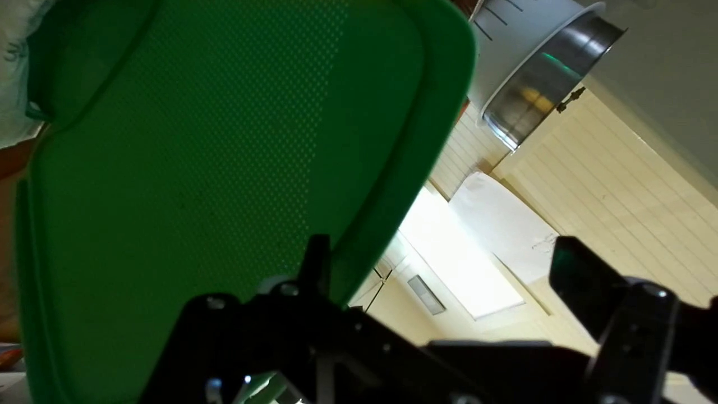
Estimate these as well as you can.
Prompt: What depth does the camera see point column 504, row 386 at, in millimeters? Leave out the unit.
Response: 83

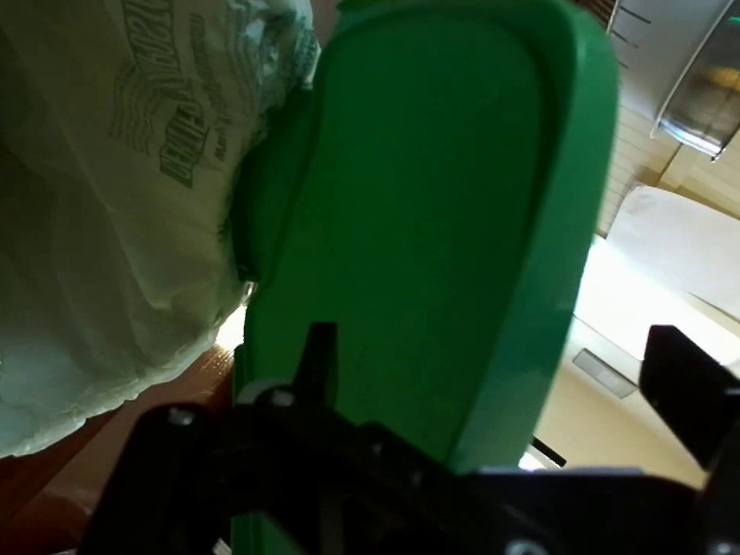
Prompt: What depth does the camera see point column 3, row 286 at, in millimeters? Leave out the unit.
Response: 286

